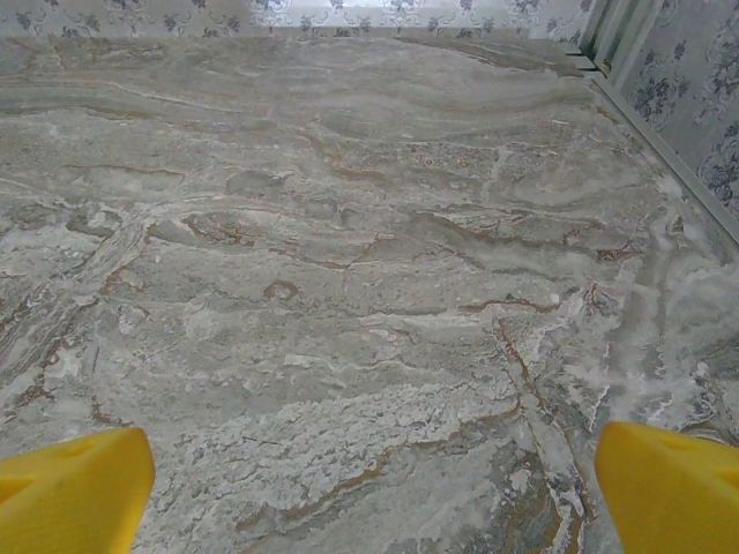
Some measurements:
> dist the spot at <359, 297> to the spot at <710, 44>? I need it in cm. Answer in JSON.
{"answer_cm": 34.3}
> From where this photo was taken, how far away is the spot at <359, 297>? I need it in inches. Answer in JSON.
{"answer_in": 7.9}
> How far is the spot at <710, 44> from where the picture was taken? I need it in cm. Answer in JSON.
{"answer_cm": 33.3}
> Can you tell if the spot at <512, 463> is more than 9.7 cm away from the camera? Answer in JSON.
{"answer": true}
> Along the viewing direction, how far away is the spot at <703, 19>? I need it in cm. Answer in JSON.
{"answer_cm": 33.9}
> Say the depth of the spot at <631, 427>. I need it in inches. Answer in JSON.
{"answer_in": 3.3}
